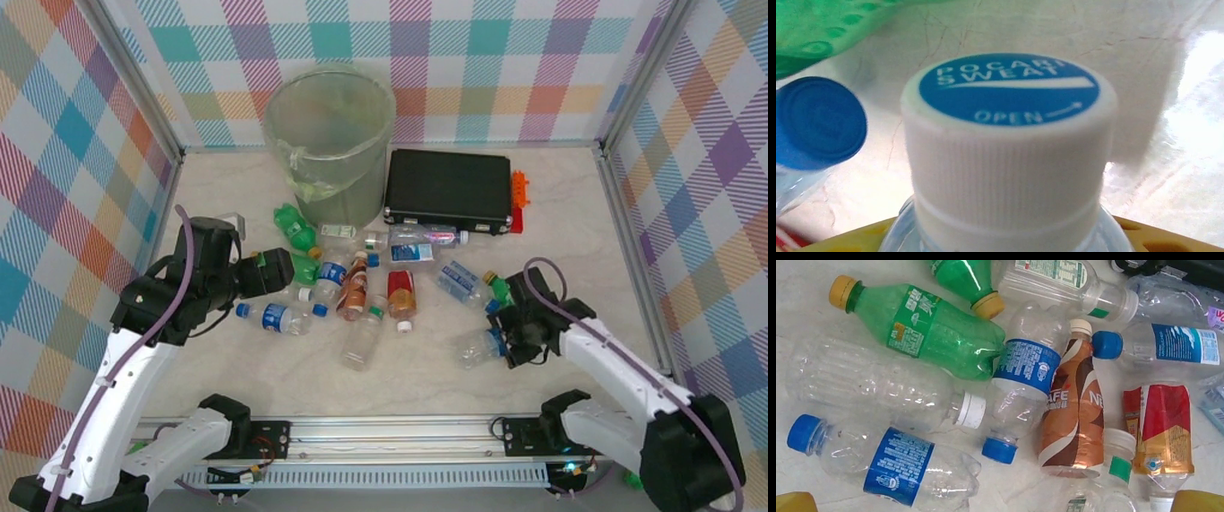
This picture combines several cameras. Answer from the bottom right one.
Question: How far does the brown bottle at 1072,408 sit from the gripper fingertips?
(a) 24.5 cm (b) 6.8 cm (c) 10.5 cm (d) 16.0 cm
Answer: a

